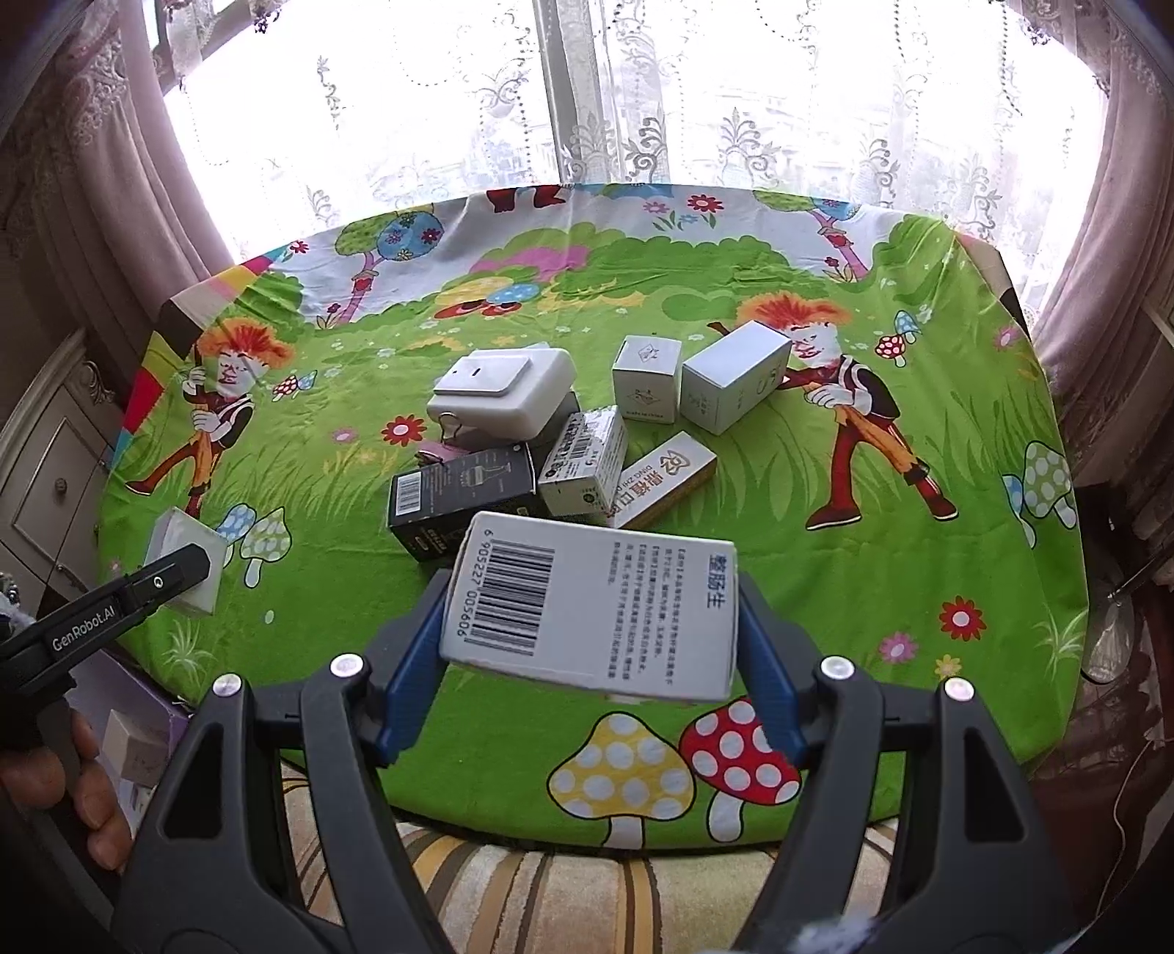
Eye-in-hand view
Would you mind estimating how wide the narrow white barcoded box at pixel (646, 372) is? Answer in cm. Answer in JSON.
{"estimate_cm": 4.2}
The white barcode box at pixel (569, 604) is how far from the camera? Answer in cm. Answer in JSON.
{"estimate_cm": 9.8}
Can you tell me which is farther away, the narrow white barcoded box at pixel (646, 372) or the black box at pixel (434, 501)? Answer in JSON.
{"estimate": "narrow white barcoded box"}
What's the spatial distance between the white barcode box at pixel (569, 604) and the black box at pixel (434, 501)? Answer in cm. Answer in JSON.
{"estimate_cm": 15.2}
